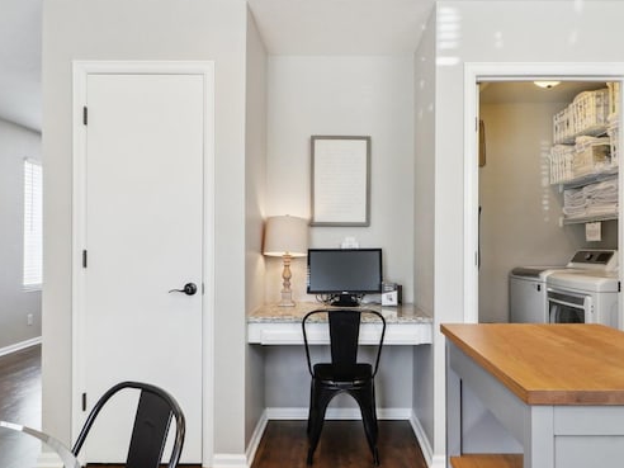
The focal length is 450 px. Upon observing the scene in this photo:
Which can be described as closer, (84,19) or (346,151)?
(84,19)

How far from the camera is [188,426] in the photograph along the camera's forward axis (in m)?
2.56

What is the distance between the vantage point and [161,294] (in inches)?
103

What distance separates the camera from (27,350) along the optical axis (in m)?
5.35

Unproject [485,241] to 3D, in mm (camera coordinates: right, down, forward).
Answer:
(1610, 70, 4105)

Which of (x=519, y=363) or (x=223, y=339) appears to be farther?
(x=223, y=339)

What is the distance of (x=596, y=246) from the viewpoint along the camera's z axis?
3.83 m

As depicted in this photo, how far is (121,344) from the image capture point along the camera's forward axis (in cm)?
261

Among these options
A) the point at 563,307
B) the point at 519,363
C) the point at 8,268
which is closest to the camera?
the point at 519,363

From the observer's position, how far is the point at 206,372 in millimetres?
2554

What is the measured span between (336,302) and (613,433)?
7.76ft

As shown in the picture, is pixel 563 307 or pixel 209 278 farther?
pixel 563 307

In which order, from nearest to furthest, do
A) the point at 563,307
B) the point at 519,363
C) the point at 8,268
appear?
the point at 519,363, the point at 563,307, the point at 8,268

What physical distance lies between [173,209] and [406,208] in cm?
162

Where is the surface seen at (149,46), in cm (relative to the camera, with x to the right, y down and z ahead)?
(-91, -105, 263)

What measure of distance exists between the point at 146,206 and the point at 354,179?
56.6 inches

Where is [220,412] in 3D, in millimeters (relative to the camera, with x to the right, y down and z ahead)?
(-506, 994, 2537)

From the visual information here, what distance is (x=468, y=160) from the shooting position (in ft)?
8.12

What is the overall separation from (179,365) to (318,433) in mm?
869

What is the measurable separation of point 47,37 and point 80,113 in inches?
18.5

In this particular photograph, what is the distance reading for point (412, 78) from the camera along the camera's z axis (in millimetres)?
3285

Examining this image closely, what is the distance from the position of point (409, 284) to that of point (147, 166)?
6.25 feet

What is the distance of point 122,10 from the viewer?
8.63 ft
